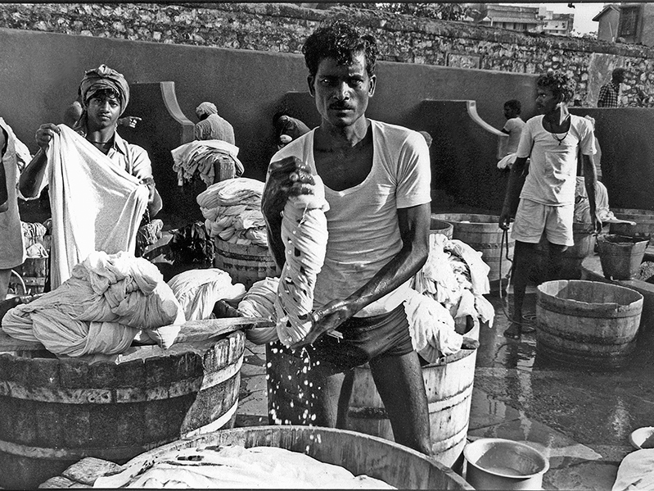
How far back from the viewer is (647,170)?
7.33 metres

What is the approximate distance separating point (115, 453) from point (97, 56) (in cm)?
418

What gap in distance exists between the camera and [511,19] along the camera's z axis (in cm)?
802

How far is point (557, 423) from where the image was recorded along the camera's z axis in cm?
329

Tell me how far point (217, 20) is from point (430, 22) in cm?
308

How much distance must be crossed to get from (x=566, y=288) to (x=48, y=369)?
11.9 feet

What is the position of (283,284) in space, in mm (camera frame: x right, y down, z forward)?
(-146, 132, 2027)

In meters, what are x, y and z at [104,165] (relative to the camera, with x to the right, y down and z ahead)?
(-1.07, -0.38, 2.87)

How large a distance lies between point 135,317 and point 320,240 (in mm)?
766

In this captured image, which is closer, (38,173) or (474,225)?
(38,173)

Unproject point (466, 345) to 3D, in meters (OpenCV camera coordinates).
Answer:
(0.57, 0.41, 2.49)

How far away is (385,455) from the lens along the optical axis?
1750 mm

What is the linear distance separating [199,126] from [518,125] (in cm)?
388

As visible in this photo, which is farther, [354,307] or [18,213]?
[18,213]

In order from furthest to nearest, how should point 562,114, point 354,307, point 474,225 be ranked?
1. point 474,225
2. point 562,114
3. point 354,307

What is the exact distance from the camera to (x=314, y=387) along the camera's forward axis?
6.96 feet

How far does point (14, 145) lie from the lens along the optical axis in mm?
2726

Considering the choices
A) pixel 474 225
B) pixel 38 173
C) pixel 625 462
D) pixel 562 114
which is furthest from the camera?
pixel 474 225

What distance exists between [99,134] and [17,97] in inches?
98.3

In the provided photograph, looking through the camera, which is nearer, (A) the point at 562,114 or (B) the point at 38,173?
(B) the point at 38,173

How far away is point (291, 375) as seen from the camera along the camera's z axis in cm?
225

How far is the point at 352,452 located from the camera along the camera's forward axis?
1.82 m

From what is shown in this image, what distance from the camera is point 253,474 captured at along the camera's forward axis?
5.54 ft
